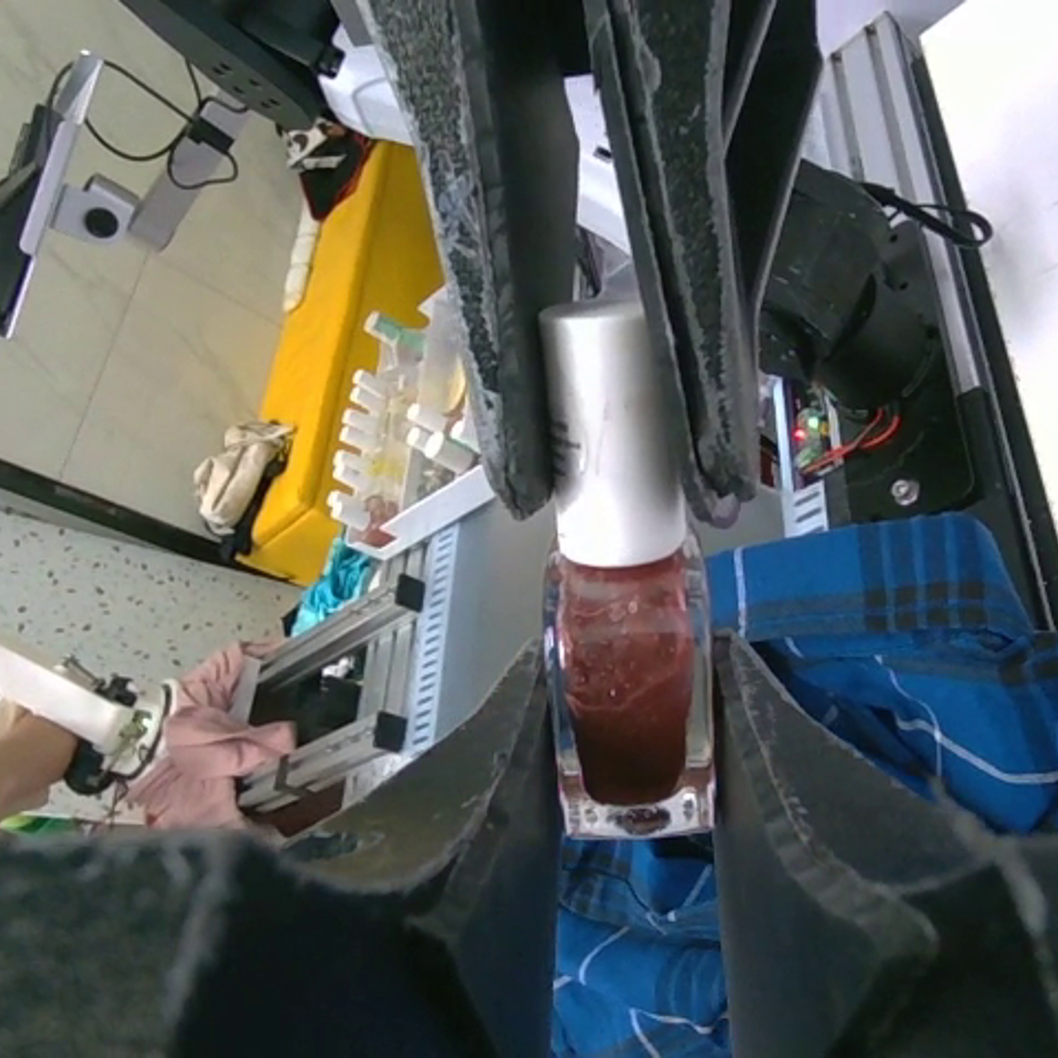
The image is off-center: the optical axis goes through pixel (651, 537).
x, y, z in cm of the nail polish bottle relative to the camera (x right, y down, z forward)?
[-0.3, 0.5, 11.5]
